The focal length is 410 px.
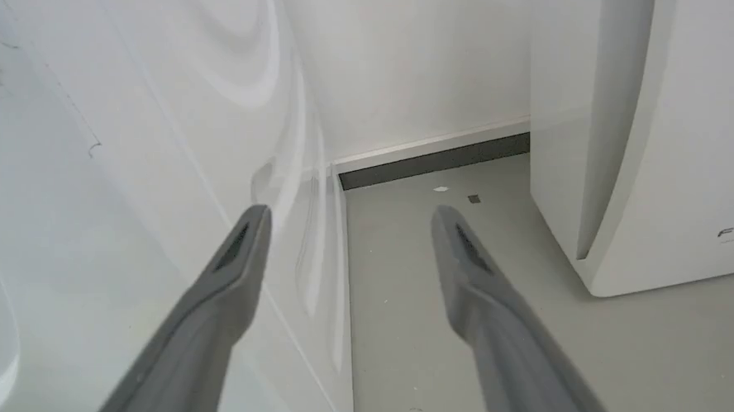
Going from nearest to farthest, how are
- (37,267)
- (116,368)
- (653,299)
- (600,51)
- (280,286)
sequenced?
(37,267), (116,368), (280,286), (600,51), (653,299)

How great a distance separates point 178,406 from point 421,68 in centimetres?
65.2

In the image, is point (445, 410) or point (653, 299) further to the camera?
point (653, 299)

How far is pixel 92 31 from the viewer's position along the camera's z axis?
0.478ft

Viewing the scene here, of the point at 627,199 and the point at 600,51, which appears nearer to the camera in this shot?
the point at 600,51

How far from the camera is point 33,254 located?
0.169 meters

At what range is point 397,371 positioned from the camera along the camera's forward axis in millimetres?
501

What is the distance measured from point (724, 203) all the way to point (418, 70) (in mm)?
423

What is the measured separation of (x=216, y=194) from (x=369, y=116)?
505mm

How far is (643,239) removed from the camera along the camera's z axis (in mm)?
429

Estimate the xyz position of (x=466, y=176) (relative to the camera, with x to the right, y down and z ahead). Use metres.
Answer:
(0.181, -0.055, 0.750)

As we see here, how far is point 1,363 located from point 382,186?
0.616 metres

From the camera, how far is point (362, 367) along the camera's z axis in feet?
1.682

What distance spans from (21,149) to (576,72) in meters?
0.424

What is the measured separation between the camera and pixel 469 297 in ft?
0.287

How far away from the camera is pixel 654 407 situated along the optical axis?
41.7 centimetres

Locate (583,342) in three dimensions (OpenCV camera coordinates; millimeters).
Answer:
(249, 157, 482)

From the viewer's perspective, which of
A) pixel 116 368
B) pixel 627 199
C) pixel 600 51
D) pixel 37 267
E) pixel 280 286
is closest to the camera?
pixel 37 267

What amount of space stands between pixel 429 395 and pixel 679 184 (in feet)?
1.086

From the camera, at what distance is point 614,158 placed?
40.5 cm

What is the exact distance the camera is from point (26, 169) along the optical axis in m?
0.142

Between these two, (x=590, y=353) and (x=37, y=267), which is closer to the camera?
(x=37, y=267)

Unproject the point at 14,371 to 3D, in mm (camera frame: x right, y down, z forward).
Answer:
(-213, 101, 230)
